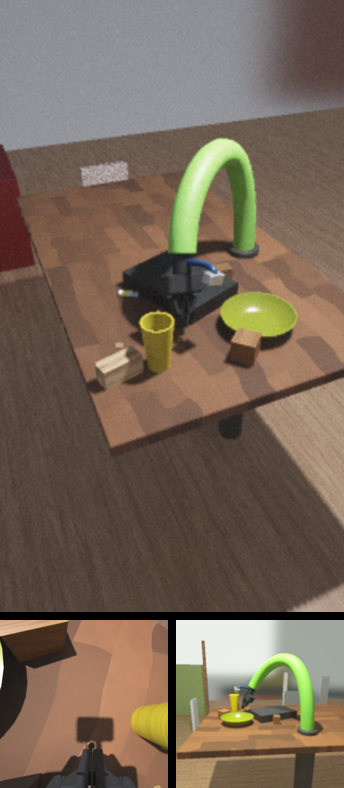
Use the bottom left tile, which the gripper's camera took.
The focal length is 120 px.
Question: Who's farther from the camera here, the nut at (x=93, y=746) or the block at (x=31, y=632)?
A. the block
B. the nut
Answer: B

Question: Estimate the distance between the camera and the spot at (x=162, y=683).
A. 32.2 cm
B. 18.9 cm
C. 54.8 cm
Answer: B

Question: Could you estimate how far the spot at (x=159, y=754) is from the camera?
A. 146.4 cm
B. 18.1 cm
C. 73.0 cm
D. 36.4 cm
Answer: B

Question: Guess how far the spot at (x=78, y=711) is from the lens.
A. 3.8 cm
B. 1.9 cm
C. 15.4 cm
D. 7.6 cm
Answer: C

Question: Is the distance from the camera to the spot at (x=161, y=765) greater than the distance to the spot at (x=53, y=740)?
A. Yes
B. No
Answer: A

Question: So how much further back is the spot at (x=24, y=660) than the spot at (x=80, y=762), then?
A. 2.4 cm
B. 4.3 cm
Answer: B

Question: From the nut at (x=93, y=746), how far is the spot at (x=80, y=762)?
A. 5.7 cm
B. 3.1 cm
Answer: A

